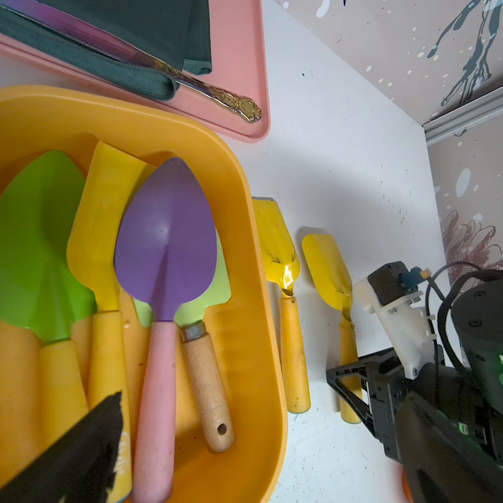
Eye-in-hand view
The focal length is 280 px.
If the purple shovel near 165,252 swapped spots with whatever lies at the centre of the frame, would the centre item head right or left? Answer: left
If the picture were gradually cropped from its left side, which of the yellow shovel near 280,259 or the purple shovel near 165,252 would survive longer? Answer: the yellow shovel
